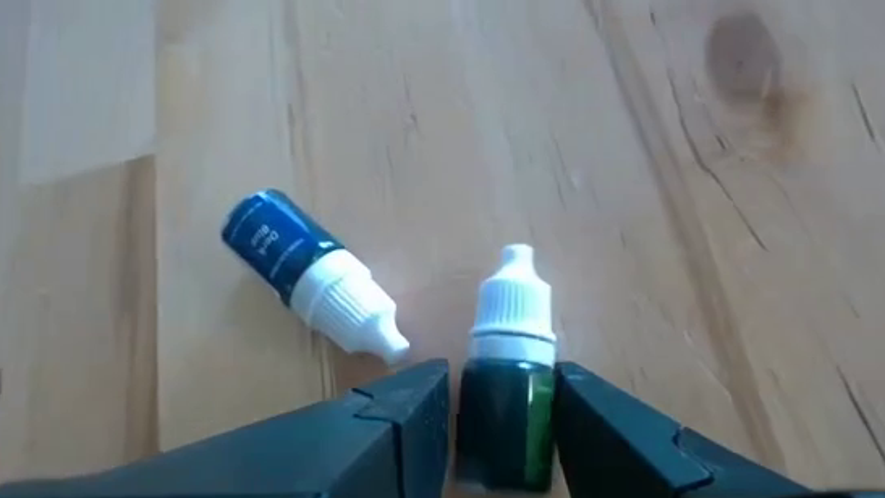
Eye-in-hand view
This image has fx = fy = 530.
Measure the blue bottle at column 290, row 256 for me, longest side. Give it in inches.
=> 1.9
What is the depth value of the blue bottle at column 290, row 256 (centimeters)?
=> 10.9
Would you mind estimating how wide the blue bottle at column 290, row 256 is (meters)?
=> 0.017
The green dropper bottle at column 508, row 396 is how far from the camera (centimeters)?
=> 9.6
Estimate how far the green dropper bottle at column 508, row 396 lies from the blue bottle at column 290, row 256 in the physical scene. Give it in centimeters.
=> 5.3
